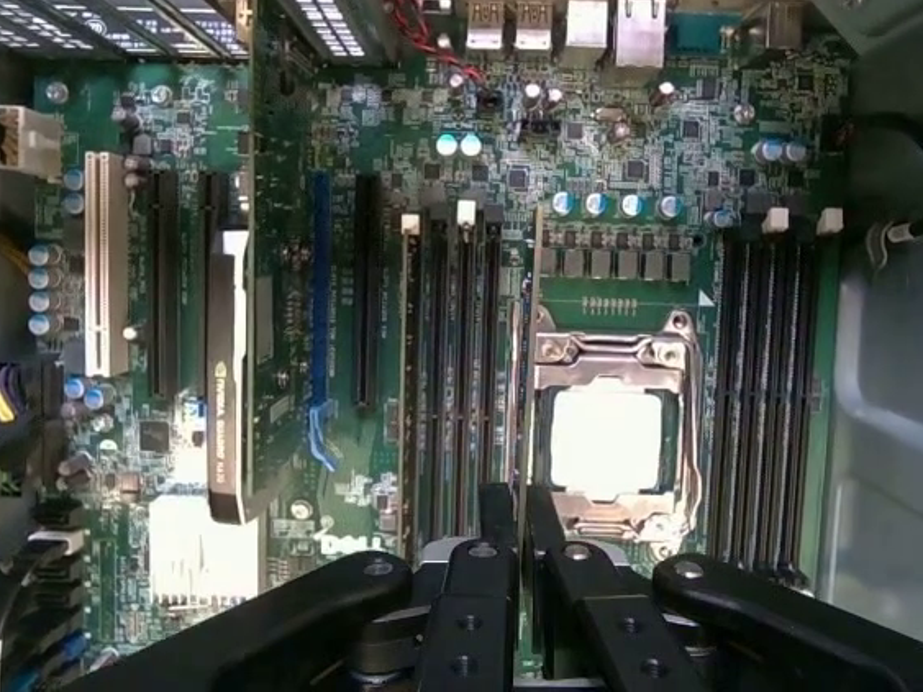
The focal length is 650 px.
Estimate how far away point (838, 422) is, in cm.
25.5
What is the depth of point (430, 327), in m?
0.253
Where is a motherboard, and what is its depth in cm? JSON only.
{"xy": [341, 297], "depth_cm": 25.8}
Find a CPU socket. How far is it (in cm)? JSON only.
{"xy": [618, 397], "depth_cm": 25.2}
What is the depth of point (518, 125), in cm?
25.2
